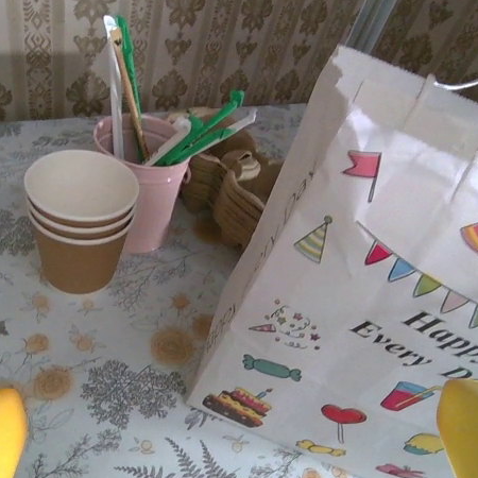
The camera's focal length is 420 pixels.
Tell me the sideways offset of the white paper bag at (410, 306) relative to the end effector.
9.3 cm right

Estimate how much forward motion is left before the fingertips draw level with the white paper bag at (410, 306).
10.7 cm

